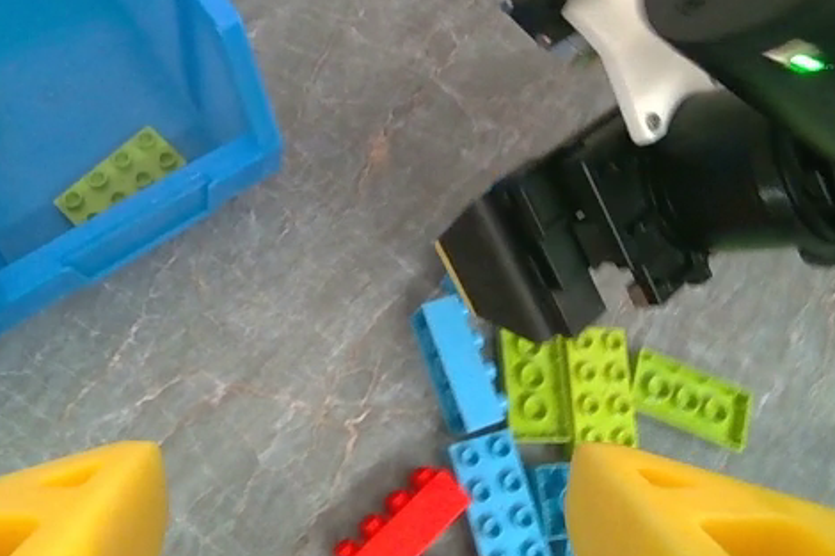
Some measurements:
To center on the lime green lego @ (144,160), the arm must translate left.
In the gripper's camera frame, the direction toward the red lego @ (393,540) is down.
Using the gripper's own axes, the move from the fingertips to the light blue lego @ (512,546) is 6.8 cm right, 20.3 cm down and 15.2 cm forward.
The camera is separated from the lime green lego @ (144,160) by 36.7 cm.
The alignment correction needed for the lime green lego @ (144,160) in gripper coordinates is 11.6 cm left and 6.2 cm down.
